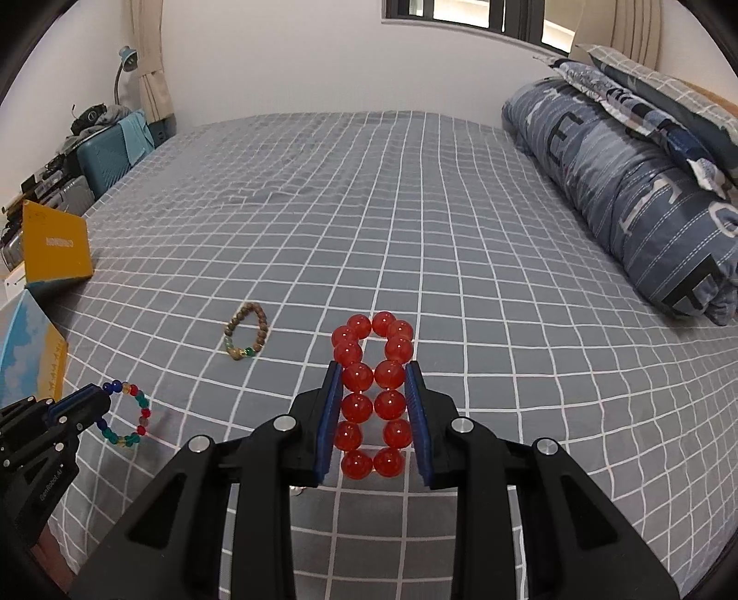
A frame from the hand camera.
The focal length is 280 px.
The distance between the lens and the spot at pixel (x=196, y=88) is 30.7 inches.
Between the spot at pixel (x=167, y=200) and the spot at pixel (x=514, y=78), the one that lies farther from the camera is the spot at pixel (x=514, y=78).
Between the spot at pixel (x=547, y=421) and the spot at pixel (x=270, y=231), the object deeper in the scene is the spot at pixel (x=270, y=231).
From the viewpoint of this photo, the spot at pixel (x=207, y=404) is 8.4 inches away.
The vector from the spot at pixel (x=167, y=200) to the spot at pixel (x=207, y=404) has a length of 23.9 inches.
The estimated depth of the spot at pixel (x=318, y=257) from the camera is 14.9 inches.
